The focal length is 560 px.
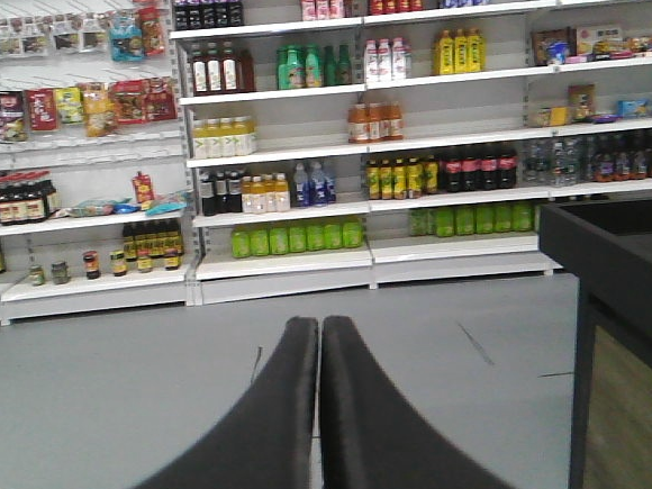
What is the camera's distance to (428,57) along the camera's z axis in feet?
9.44

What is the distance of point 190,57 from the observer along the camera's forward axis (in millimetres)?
2676

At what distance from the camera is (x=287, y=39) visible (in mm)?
2819

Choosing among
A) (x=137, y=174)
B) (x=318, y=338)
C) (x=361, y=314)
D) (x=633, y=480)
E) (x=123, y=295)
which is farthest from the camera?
(x=137, y=174)

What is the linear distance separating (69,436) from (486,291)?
1.85m

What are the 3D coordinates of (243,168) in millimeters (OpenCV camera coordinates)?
(-444, -408, 2952)

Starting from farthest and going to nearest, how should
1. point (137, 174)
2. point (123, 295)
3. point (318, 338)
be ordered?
point (137, 174) → point (123, 295) → point (318, 338)

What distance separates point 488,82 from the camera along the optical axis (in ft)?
9.64

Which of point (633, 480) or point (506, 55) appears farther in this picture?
point (506, 55)

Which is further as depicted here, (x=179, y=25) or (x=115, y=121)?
(x=115, y=121)

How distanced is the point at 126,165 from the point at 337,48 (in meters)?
1.29

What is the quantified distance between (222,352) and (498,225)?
162.7 centimetres

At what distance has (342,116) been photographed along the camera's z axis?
2.96 meters

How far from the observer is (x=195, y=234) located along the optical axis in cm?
308.6

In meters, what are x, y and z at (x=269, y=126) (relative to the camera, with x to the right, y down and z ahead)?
(-0.307, -0.633, 2.955)

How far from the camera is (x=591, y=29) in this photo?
2.83 m

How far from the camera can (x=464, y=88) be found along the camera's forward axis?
2.94 meters

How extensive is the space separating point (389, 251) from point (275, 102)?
986 millimetres

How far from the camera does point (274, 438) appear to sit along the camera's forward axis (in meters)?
0.07

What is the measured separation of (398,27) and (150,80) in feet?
4.28

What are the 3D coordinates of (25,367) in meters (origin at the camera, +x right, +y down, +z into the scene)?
(-1.221, 0.496, 2.292)

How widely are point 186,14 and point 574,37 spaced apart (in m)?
1.93

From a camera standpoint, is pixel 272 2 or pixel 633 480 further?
pixel 272 2
